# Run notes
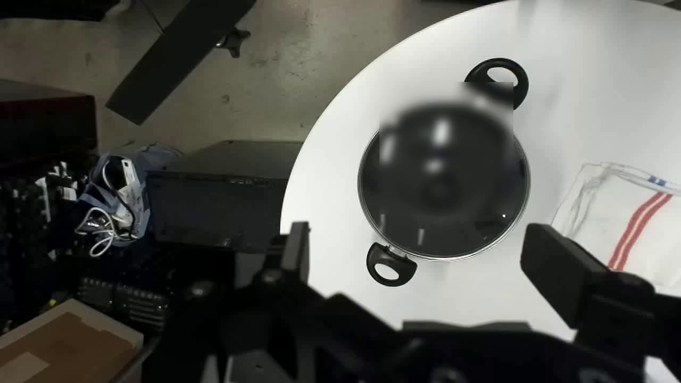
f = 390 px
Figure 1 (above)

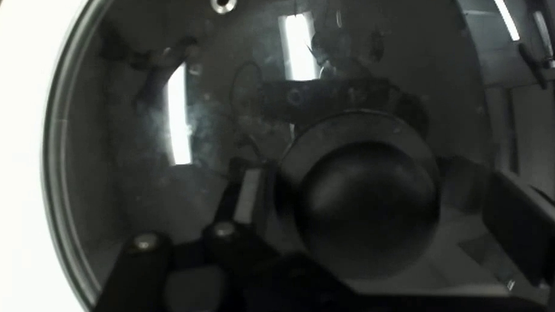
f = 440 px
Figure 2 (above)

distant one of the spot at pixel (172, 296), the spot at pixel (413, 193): spot at pixel (413, 193)
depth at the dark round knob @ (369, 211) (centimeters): 14.9
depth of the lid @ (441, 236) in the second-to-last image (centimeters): 63.3
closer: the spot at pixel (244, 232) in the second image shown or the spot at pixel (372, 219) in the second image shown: spot at pixel (244, 232) in the second image shown
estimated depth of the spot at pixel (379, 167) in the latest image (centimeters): 14.8
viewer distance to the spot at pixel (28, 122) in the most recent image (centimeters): 30.3
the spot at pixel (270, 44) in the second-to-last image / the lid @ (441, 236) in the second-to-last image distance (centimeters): 120.2
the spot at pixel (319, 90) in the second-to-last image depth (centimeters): 155.1
